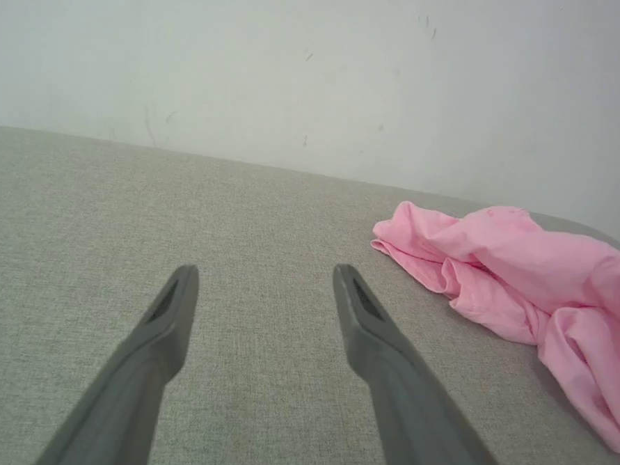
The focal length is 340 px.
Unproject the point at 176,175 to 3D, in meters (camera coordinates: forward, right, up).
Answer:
(0.358, -0.145, 0.061)

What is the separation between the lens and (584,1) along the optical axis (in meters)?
0.542

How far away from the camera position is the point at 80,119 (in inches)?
20.75

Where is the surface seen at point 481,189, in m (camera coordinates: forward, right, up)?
(0.716, 0.342, 0.085)

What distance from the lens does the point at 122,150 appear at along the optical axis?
386 millimetres

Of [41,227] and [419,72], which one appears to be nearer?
[41,227]

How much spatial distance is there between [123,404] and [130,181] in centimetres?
31.2

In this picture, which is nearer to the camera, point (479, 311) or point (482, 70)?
point (479, 311)

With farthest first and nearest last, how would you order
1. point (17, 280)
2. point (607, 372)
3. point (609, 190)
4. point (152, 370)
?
point (609, 190) > point (607, 372) > point (17, 280) > point (152, 370)

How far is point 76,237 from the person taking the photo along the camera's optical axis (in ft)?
0.777

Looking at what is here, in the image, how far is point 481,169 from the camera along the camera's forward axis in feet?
2.261

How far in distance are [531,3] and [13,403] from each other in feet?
2.456

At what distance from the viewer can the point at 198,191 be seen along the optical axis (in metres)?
0.337

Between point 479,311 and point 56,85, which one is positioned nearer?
point 479,311

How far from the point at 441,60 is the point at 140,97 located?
1.578 feet

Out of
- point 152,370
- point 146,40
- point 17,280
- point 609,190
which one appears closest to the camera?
point 152,370

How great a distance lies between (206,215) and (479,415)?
254mm

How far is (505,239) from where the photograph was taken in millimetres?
262

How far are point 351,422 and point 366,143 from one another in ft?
1.700

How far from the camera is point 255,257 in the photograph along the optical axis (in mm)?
270

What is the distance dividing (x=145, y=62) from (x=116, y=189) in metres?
0.300

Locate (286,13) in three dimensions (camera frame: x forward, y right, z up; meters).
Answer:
(0.493, -0.035, 0.313)

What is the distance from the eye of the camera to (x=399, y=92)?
0.583 metres
